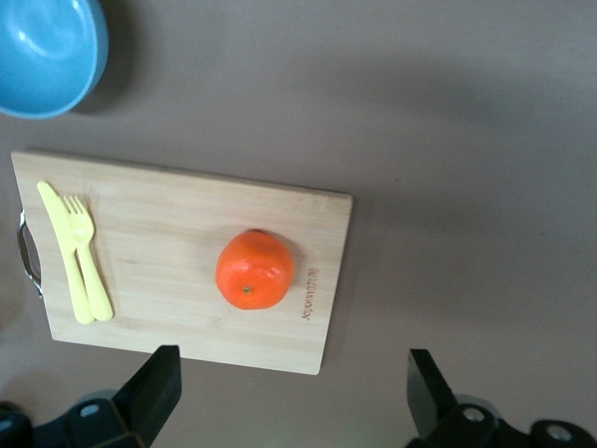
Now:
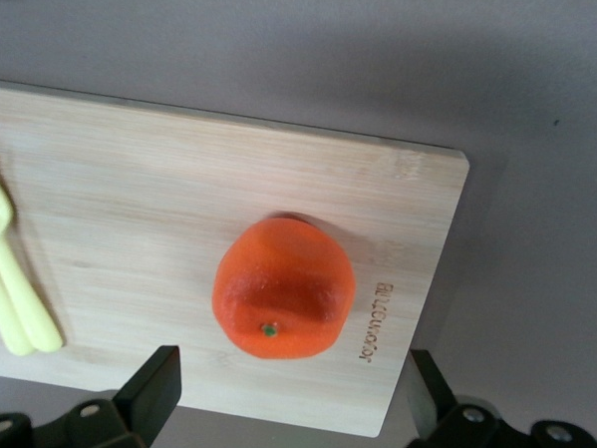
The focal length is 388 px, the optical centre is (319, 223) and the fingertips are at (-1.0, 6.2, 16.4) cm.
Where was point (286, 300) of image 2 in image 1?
[255, 273]
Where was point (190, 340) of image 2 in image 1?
[196, 310]
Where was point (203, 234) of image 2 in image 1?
[208, 242]
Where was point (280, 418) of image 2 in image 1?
[253, 364]
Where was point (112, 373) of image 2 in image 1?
[142, 336]
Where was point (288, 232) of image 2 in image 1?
[256, 239]
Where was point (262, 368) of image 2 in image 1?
[242, 327]
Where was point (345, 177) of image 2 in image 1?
[286, 209]
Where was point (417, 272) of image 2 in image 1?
[330, 262]
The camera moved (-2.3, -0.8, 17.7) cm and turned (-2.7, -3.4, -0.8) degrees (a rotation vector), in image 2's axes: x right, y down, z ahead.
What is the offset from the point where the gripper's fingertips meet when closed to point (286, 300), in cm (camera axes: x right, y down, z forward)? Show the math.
Match in image 1: (255, 273)
Lens distortion: small
With the camera's turn undone = (255, 273) rotated by (2.7, 3.4, 0.8) degrees = (278, 253)
Parallax in y = 253 - 300 = -47 px
Pixels from centre = 253 - 223 = 30 px
Depth = (focal length × move down - pixels from centre × move ahead) / parallax = (388 × (-0.8) - 30 × 17.7) / (-47) = (-310.4 - 531) / (-47) = -841.4 / (-47) = 17.9 cm
Right of the camera = (x - centre x) × depth / focal length = (286 - 319) × 17.9 / 388 = -1.5 cm
Down from the camera = (y - centre y) × depth / focal length = (300 - 223) × 17.9 / 388 = 3.6 cm
From the fingertips = (right, down, depth) - fingertips = (-1.5, 3.6, 17.9) - (-1.0, 6.2, 16.4) = (-0.5, -2.6, 1.5) cm
Would closing now pinch that exact spot? no
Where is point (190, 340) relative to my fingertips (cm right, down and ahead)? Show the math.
Match in image 1: (196, 310)
Lens distortion: small
With the camera's turn undone = (196, 310) rotated by (2.7, 3.4, 0.8) degrees = (221, 288)
Parallax in y = 288 - 340 = -52 px
Pixels from centre = 288 - 223 = 65 px
Depth = (focal length × move down - pixels from centre × move ahead) / parallax = (388 × (-0.8) - 65 × 17.7) / (-52) = (-310.4 - 1150.5) / (-52) = -1460.9 / (-52) = 28.1 cm
Right of the camera = (x - centre x) × depth / focal length = (190 - 319) × 28.1 / 388 = -9.3 cm
Down from the camera = (y - centre y) × depth / focal length = (340 - 223) × 28.1 / 388 = 8.5 cm
From the fingertips = (right, down, depth) - fingertips = (-9.3, 8.5, 28.1) - (-1.0, 6.2, 16.4) = (-8.3, 2.3, 11.7) cm
Would closing now pinch that exact spot? no
